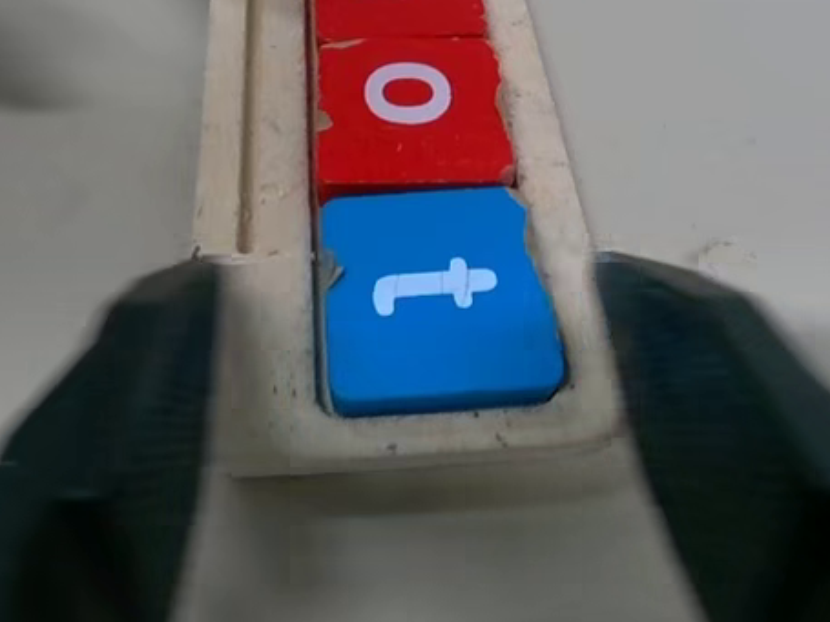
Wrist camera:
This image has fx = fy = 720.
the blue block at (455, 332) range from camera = 9.2 cm
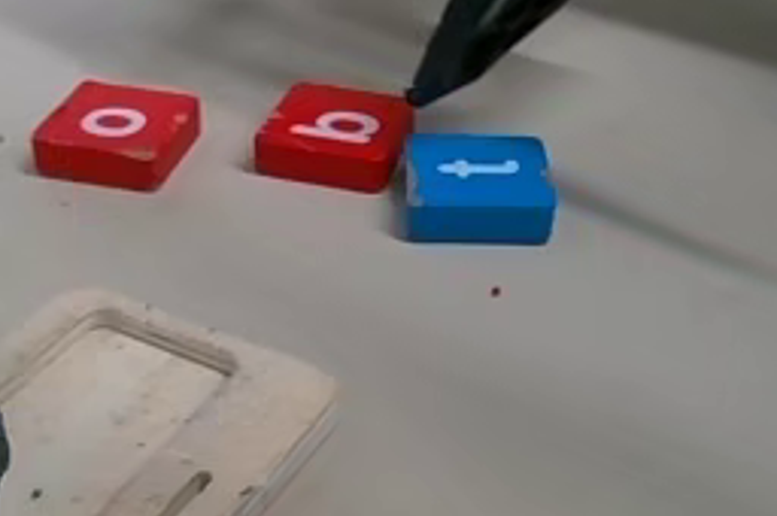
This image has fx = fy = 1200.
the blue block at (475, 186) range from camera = 24.7 cm
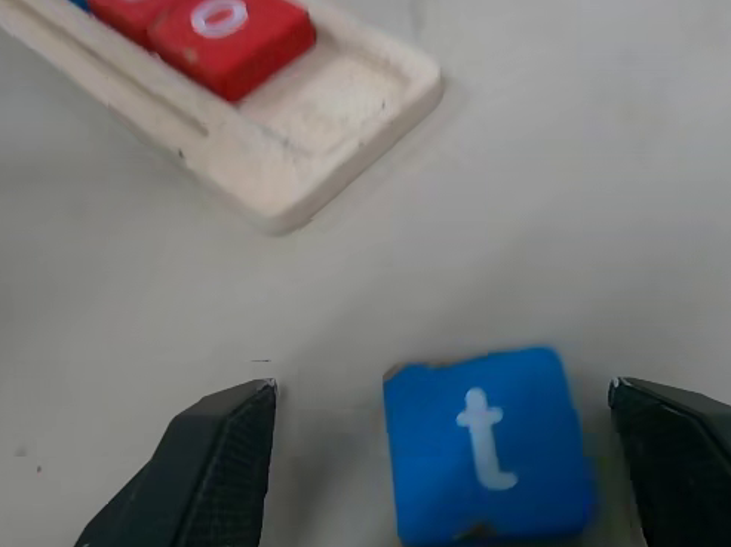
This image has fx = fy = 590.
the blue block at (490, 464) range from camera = 9.3 cm
